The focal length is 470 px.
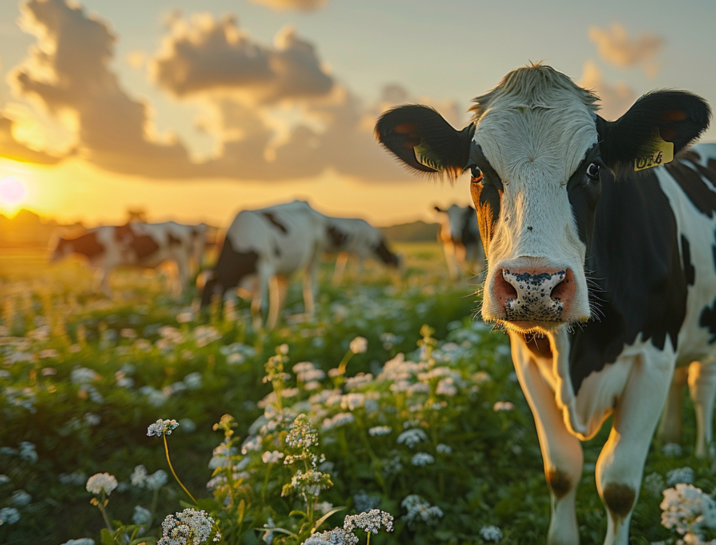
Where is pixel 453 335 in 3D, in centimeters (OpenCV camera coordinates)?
(114, 75, 555)

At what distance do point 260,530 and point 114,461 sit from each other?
5.91 feet

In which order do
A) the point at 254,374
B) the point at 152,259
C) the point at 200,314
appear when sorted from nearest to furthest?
the point at 254,374 → the point at 200,314 → the point at 152,259

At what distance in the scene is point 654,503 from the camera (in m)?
2.73

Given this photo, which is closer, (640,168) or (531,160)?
(531,160)

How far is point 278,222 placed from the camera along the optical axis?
9.85 m

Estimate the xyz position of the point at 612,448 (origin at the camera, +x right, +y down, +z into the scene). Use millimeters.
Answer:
(1294, 897, 2381)

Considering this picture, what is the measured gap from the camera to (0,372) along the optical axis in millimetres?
3611

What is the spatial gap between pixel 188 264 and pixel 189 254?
0.59m

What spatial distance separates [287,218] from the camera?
10.3m

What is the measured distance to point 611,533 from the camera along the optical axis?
7.88ft

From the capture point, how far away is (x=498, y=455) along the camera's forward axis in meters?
3.43

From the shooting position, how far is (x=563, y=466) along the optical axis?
2586mm

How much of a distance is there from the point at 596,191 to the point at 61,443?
3.79 m

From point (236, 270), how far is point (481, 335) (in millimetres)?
5016

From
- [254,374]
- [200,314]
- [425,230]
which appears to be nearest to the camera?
[254,374]

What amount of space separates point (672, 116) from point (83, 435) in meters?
4.20

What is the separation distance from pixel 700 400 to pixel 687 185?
1.71 metres

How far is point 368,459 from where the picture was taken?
3.05 m

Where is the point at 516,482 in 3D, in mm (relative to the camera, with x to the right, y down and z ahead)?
(1089, 1443, 3203)

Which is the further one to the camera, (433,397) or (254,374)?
(254,374)

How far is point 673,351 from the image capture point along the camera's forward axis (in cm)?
252

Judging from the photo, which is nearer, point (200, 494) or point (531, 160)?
point (531, 160)
